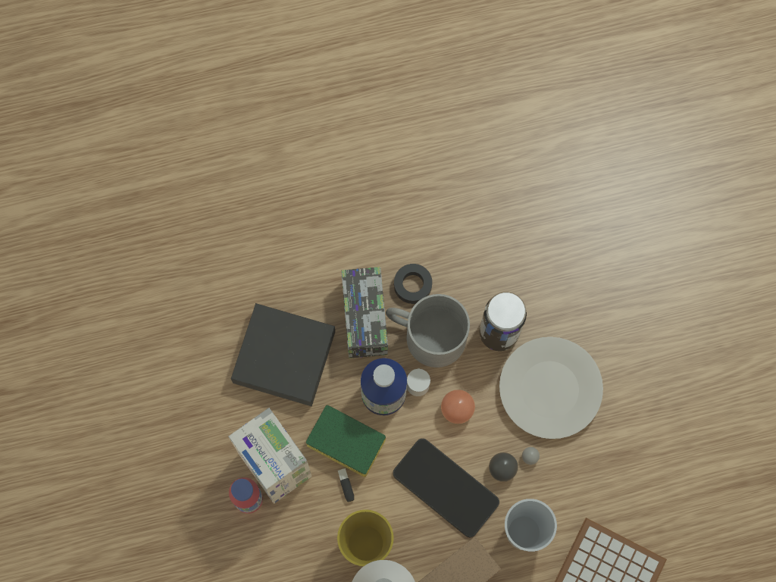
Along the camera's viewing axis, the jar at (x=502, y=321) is 2.17 m out.
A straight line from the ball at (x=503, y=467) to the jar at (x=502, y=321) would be 0.22 m long.
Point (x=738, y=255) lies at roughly 2.34 m from the camera.
